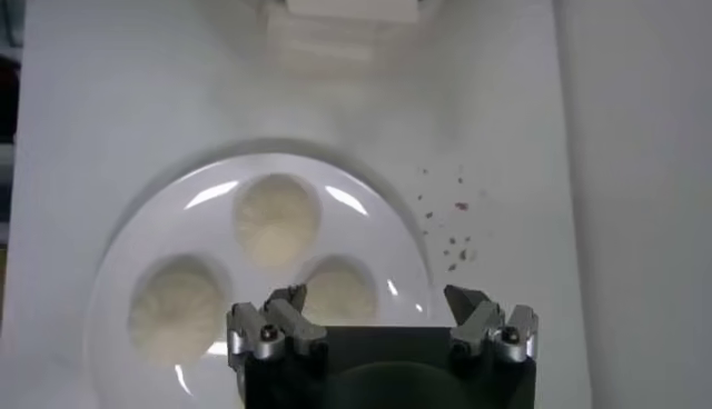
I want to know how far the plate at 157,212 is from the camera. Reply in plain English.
The camera is separated from the plate at 157,212 by 33.1 cm.
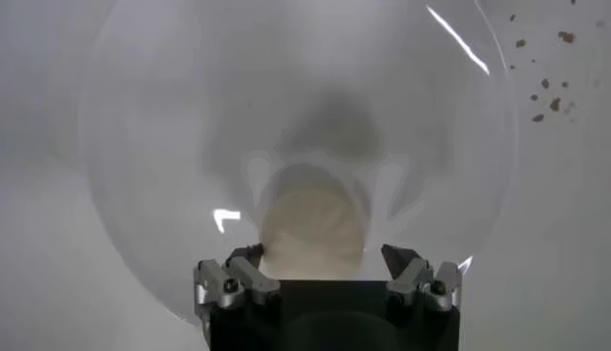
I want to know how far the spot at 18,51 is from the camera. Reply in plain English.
The camera is separated from the spot at 18,51 by 22.8 cm.
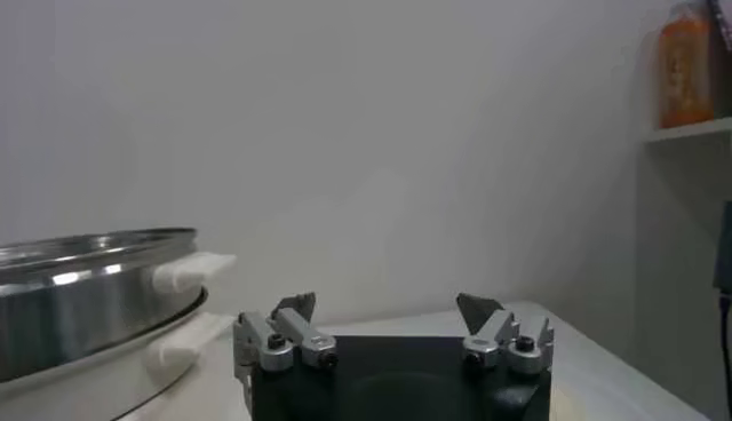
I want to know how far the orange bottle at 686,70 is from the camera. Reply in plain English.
The camera is separated from the orange bottle at 686,70 by 69.2 cm.
